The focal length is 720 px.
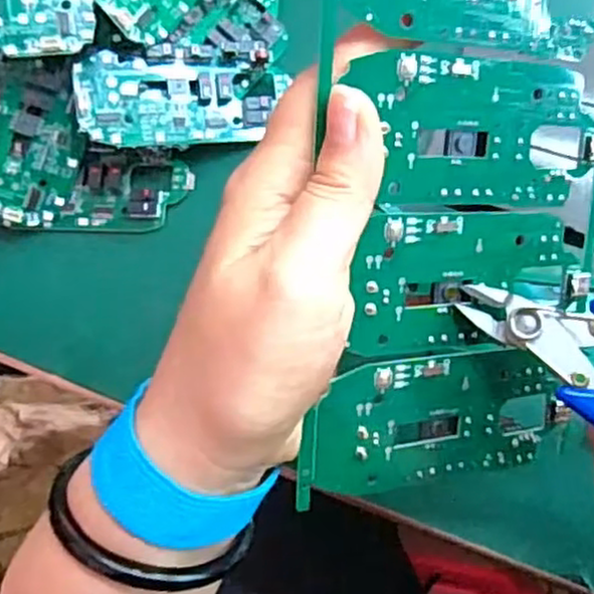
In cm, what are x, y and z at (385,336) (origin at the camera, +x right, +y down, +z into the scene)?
(2.8, 1.2, 22.7)

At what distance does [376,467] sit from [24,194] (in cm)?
21.2

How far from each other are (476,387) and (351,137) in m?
0.105

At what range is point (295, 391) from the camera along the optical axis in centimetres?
19.1

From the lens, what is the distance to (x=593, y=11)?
218 mm

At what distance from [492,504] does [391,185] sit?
6.20 inches

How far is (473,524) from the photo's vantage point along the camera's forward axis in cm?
30.0

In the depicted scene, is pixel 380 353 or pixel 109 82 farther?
pixel 109 82

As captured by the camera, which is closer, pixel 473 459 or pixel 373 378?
pixel 373 378

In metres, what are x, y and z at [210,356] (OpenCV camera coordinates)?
(-0.022, 0.015, 0.192)

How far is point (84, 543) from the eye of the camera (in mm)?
213

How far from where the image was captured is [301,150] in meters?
0.203

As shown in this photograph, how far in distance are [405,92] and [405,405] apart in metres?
0.101

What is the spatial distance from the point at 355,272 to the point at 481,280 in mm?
48

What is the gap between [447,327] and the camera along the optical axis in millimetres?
236

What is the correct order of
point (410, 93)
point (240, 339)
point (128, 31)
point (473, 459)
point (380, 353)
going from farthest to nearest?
point (128, 31)
point (473, 459)
point (380, 353)
point (410, 93)
point (240, 339)

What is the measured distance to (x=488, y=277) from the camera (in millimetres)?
237

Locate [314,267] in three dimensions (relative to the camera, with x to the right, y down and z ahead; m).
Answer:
(0.005, -0.008, 0.186)

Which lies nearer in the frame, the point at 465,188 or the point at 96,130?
the point at 465,188

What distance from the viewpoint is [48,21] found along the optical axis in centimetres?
31.7

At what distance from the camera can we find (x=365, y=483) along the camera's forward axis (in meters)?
0.241

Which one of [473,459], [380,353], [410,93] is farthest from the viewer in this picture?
[473,459]

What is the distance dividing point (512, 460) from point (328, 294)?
0.390 feet
